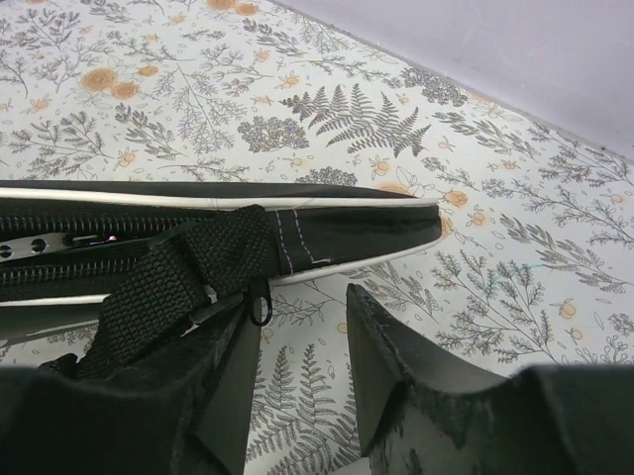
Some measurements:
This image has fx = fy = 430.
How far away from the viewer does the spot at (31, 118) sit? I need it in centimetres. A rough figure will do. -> Looks like 44 centimetres.
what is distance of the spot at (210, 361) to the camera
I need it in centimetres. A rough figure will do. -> It's 8 centimetres away.
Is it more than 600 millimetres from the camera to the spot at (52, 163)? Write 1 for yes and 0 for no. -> 0
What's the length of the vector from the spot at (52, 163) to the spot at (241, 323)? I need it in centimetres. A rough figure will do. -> They're about 39 centimetres apart.
